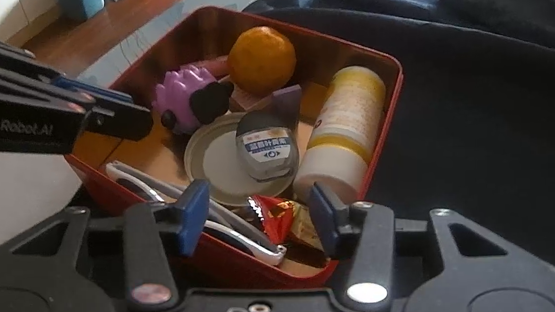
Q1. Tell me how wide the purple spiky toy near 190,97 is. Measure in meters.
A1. 0.048 m

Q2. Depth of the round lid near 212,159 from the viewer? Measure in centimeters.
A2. 24.6 cm

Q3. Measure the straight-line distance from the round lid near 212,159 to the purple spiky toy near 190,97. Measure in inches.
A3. 1.8 in

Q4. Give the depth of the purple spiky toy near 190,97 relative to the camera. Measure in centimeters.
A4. 25.5 cm

